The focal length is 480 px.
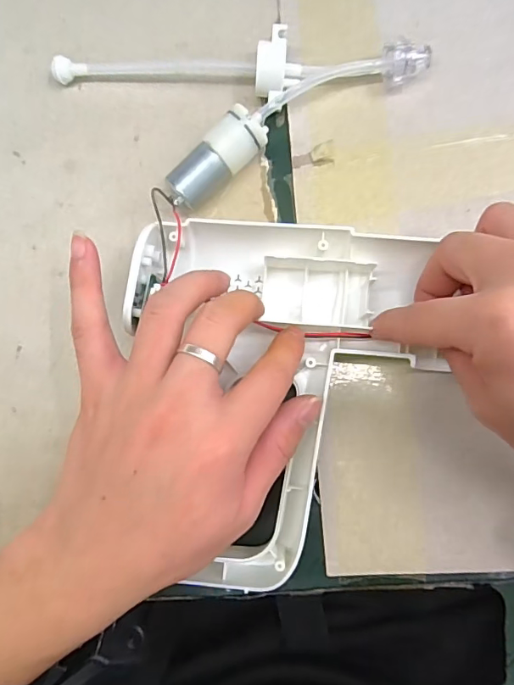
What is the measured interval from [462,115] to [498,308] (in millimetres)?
163

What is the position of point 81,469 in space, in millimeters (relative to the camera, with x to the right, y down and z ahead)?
(-72, 52, 196)

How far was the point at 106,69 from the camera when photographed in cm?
28.7

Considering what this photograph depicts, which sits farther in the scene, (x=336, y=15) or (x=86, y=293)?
(x=336, y=15)

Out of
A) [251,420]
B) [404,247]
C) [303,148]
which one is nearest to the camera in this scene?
[251,420]

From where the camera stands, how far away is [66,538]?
0.191m

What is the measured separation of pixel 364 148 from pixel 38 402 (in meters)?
0.239

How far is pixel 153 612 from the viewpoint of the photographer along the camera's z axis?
1.199 ft

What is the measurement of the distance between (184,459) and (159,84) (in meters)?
0.228

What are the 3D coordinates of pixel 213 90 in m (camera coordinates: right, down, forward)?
(-0.026, -0.151, 0.285)

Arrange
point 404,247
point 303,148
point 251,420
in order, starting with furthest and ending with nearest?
point 303,148 > point 404,247 > point 251,420

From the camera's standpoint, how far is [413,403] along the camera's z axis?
25.5 centimetres

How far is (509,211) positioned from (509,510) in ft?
0.497

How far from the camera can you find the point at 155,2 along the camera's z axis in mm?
293

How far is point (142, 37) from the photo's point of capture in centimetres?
29.1

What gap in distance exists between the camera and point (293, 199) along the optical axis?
27.5cm

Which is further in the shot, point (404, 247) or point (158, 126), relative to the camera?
point (158, 126)

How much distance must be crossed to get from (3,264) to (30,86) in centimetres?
11.3

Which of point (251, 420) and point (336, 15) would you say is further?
point (336, 15)

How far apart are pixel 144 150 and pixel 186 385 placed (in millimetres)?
169

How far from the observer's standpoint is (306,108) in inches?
10.94

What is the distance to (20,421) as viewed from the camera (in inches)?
10.83

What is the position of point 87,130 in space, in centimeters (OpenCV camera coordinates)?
(-10.3, -12.9, 29.0)
